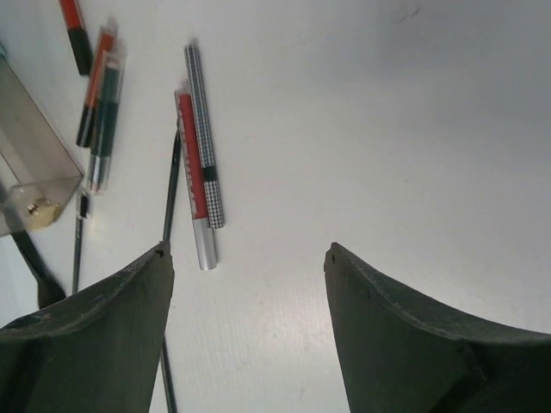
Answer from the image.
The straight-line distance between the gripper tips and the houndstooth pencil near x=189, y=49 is 0.171m.
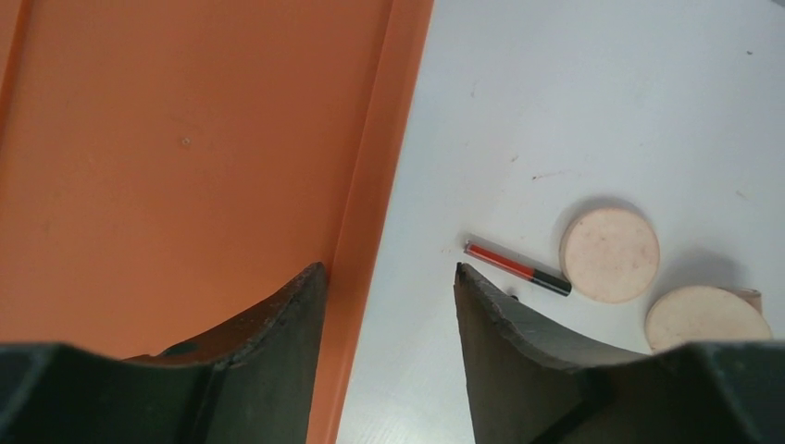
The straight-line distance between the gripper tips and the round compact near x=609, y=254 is 0.290m.
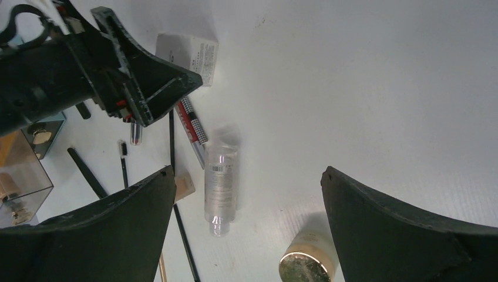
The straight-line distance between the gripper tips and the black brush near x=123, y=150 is 0.357m.
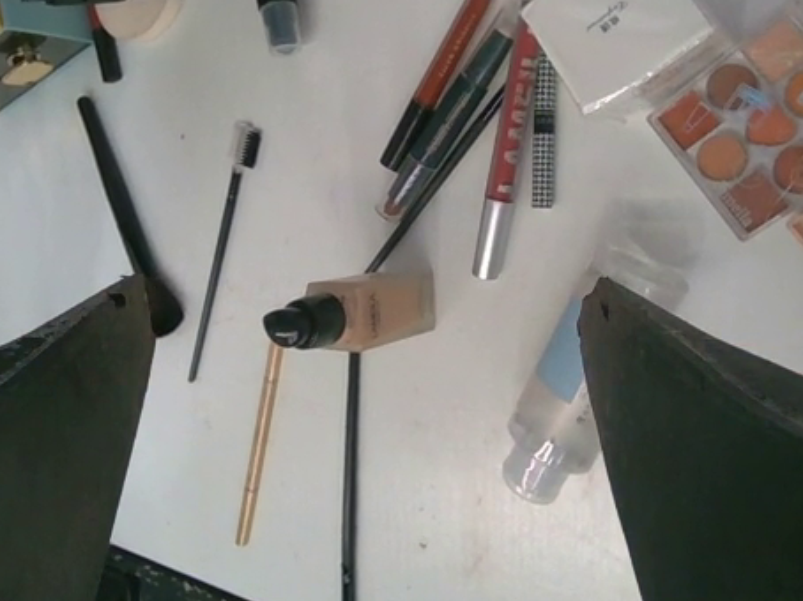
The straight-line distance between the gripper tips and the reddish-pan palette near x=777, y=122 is 0.221m.
